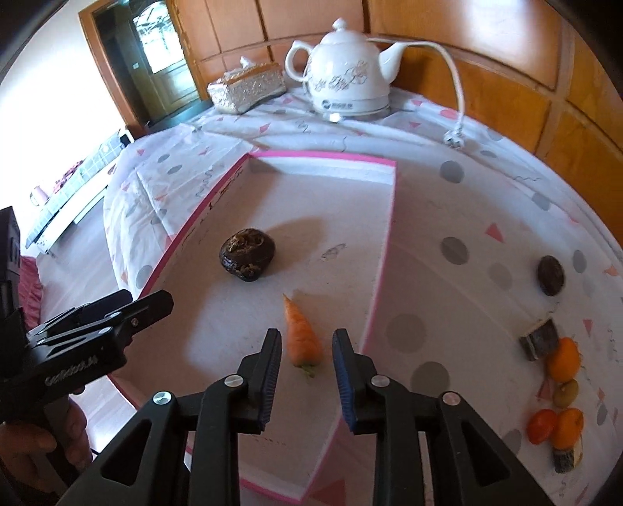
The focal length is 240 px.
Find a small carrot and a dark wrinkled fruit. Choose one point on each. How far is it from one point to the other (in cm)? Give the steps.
Small carrot: pixel (303, 345), depth ≈ 14.8 cm
Dark wrinkled fruit: pixel (245, 255), depth ≈ 18.7 cm
Gap in the image plane ≈ 7.6 cm
Depth gap = 18.7 - 14.8 = 3.9 cm
Distance = √(gap in the image plane² + depth gap²) = √(7.6² + 3.9²) = 8.5 cm
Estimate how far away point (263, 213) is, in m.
0.244
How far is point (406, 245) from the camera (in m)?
0.200
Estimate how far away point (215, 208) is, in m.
0.249
